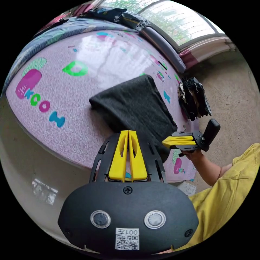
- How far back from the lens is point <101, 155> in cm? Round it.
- Approx. 8 cm.
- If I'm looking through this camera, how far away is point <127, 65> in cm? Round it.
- Approx. 31 cm.
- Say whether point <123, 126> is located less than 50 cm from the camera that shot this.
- Yes.
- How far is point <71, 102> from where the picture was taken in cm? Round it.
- Approx. 17 cm.
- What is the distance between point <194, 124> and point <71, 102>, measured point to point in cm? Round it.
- Approx. 116 cm.
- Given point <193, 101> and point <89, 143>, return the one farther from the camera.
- Point <193, 101>.
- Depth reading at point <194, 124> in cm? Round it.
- Approx. 79 cm.
